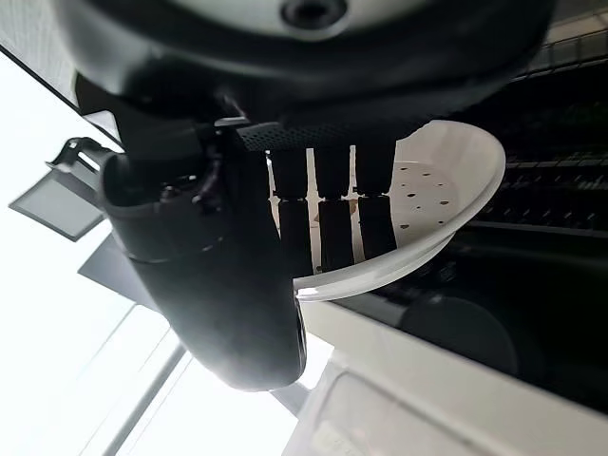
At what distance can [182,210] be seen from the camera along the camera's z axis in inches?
1.96

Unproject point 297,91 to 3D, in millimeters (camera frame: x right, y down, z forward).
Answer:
(-1, -24, 47)

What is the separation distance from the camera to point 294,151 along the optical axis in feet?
0.427

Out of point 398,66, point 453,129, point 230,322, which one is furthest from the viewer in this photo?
point 453,129

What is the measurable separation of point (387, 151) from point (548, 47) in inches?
14.51

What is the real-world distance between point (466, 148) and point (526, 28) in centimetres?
15.0

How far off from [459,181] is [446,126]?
0.138 ft

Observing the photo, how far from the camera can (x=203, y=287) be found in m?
0.060

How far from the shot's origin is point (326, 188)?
0.146 meters

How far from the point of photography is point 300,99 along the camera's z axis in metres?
0.048

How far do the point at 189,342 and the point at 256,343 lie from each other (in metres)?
0.017

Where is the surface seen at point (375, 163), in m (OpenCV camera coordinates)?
(0.038, -0.038, 0.148)

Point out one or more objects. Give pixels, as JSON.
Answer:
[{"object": "white perforated dish", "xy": [432, 203]}]

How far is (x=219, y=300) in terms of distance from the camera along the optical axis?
0.063 m

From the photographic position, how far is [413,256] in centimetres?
11.8

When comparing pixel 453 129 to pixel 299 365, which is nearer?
pixel 299 365

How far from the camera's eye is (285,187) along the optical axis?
141mm

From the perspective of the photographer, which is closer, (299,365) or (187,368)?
(299,365)
